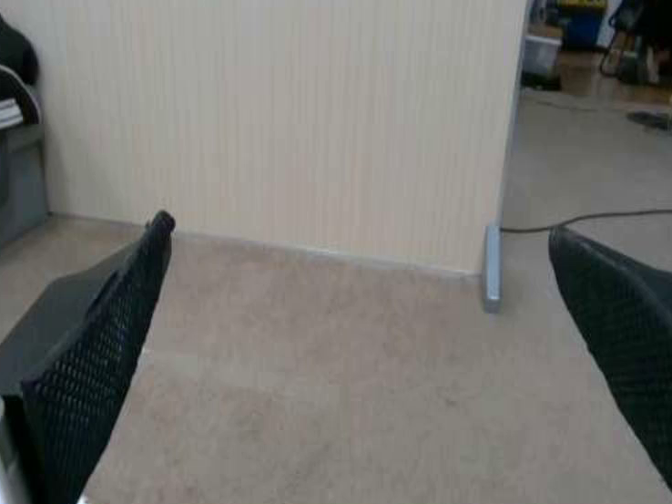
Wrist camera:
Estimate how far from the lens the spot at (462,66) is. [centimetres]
96.7
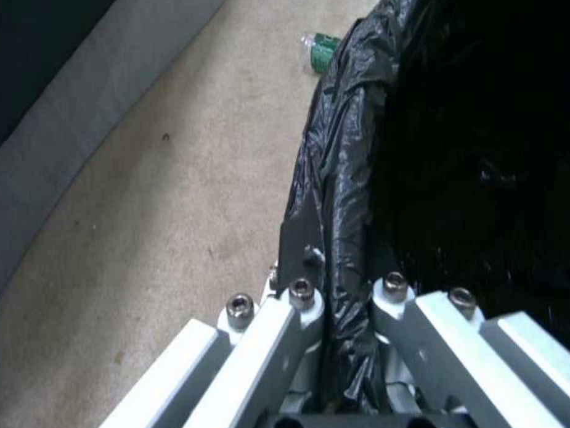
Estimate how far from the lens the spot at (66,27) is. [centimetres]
48.9
